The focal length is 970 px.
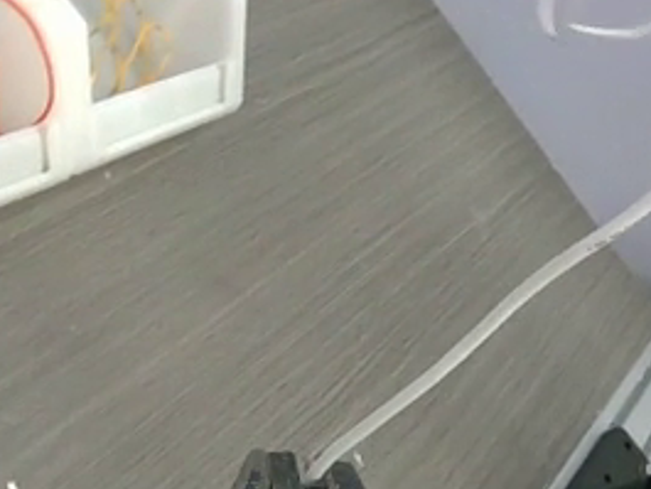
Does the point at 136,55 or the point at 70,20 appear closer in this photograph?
the point at 70,20

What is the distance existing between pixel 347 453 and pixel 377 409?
38mm

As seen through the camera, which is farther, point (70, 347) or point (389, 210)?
point (389, 210)

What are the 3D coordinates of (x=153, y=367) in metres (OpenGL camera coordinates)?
(-0.081, -0.058, -0.451)

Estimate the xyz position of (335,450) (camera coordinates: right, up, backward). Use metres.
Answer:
(0.005, -0.107, -0.490)

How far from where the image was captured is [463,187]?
0.677 meters

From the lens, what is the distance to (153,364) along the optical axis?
1.483ft

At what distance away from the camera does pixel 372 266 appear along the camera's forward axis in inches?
22.82

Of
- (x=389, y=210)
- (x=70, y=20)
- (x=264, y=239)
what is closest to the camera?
(x=70, y=20)

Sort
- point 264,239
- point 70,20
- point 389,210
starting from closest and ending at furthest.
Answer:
point 70,20
point 264,239
point 389,210

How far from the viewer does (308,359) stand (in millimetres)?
512

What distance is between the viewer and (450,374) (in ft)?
1.886

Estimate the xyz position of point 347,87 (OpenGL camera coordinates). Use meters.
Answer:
(0.014, 0.102, -0.653)

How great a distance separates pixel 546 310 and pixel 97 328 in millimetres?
341

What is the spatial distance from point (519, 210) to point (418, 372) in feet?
0.650

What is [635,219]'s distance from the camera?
783 mm

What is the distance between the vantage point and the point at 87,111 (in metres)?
0.436

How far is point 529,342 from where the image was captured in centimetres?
63.7

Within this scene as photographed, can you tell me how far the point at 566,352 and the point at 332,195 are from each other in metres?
0.203

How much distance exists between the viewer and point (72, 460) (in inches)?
15.87

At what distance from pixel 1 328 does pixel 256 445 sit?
13.3 centimetres

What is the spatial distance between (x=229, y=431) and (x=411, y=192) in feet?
0.791
